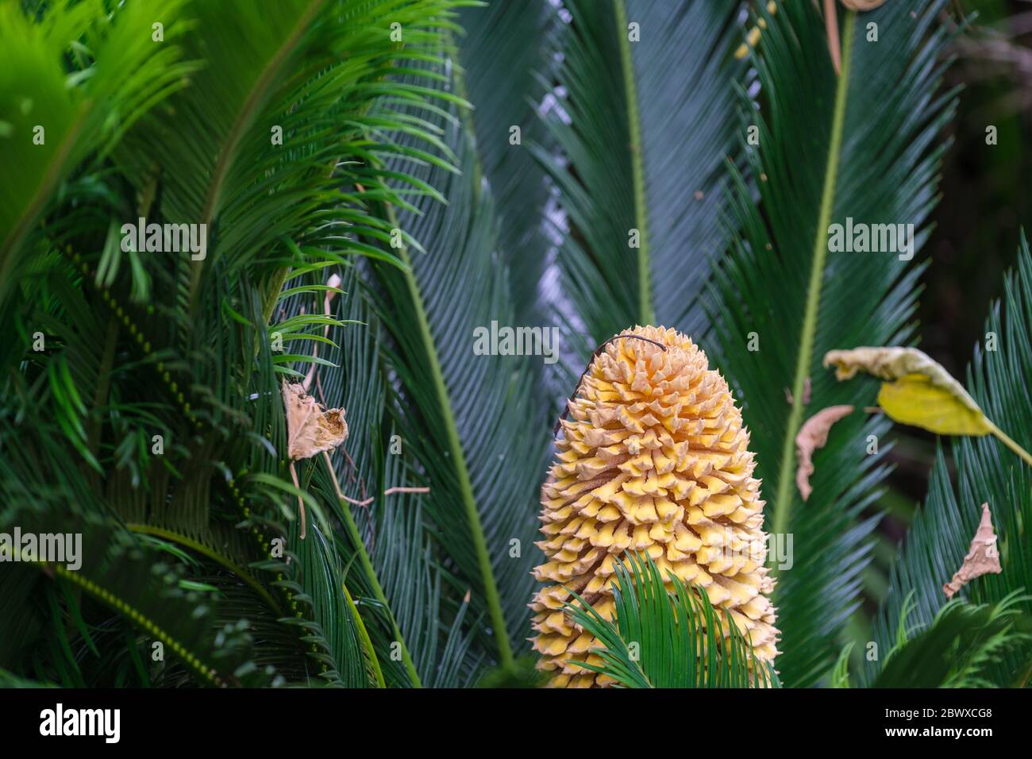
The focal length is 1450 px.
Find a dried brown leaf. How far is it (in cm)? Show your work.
Position in the image: (814, 442)
Edge pixels: (799, 493), (829, 406)
Apparent span = √((829 - 799)² + (493 - 406)²) = 92 px
Real span ≈ 6.3 cm
Distance = focal length × real span / apparent span = 1450 × 6.3 / 92 = 99.3 cm
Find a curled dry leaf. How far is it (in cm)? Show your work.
Position in the image: (914, 390)
Edge pixels: (833, 350), (991, 431)
Apparent span = √((991 - 833)² + (431 - 350)²) = 178 px
Real span ≈ 11.1 cm
Distance = focal length × real span / apparent span = 1450 × 11.1 / 178 = 90.4 cm
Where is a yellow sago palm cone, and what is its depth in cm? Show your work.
Position in the image: (651, 497)
Edge pixels: (605, 683), (673, 329)
Apparent span = √((673 - 605)² + (683 - 329)²) = 360 px
Real span ≈ 19.5 cm
Distance = focal length × real span / apparent span = 1450 × 19.5 / 360 = 78.5 cm
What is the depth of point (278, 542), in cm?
72.5
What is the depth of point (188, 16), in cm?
66.0
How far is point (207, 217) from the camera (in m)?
0.69
